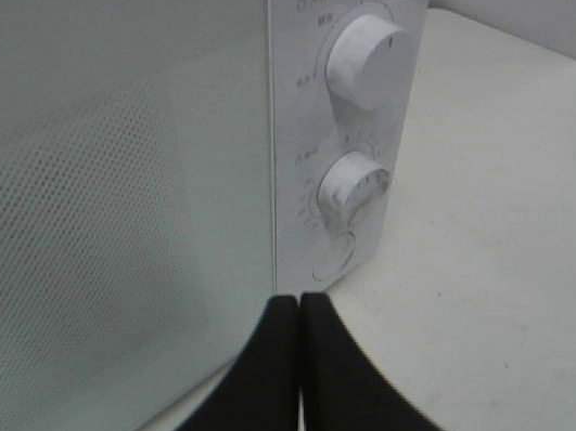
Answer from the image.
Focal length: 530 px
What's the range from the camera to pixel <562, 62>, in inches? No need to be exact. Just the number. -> 24
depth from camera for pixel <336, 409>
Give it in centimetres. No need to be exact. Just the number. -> 8
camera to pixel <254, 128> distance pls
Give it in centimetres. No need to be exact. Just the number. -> 23
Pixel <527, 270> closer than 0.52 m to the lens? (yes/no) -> Yes
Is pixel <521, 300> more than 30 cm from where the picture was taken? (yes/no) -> Yes
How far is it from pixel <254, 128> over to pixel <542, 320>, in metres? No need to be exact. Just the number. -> 0.24
